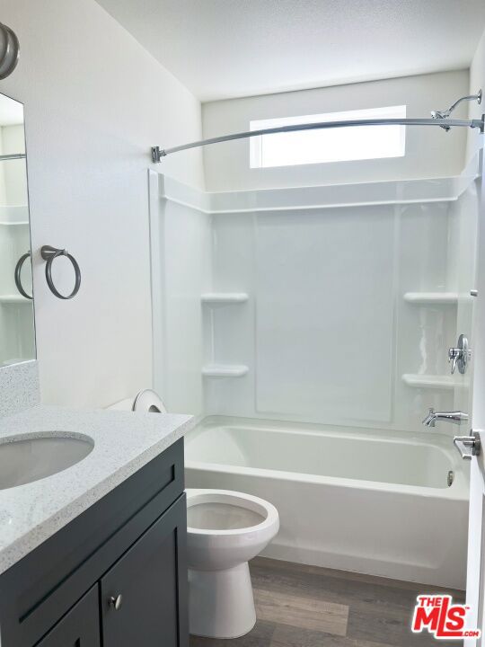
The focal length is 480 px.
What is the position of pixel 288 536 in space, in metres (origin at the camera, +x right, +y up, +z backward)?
(0.22, -1.02, -2.30)

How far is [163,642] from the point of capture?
54.2 inches

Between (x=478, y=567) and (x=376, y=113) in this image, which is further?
(x=376, y=113)

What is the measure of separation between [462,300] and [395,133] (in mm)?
1146

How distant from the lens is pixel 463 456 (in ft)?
3.85

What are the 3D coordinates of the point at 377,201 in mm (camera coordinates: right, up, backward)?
(806, 726, -2881)

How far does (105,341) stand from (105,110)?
3.25ft

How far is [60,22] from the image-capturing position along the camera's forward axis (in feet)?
5.82

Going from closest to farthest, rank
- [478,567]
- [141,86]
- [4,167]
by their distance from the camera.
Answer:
[478,567] → [4,167] → [141,86]

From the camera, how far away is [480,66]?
225cm

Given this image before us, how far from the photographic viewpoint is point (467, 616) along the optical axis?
49.4 inches

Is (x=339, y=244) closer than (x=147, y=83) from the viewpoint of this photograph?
No

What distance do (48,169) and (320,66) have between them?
1634 millimetres

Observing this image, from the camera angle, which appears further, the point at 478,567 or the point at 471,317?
the point at 471,317

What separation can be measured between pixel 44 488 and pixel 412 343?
7.91 feet

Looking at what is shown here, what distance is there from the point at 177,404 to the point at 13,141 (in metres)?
1.69

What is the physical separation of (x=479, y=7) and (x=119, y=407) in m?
2.29

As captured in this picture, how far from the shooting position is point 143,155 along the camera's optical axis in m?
2.40

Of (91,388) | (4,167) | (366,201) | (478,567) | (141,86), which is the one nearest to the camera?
(478,567)

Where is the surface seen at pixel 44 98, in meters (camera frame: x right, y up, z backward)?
(-0.70, 0.79, -1.70)

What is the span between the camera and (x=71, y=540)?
3.15ft

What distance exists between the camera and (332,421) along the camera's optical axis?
3.11 m

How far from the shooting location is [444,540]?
6.83ft
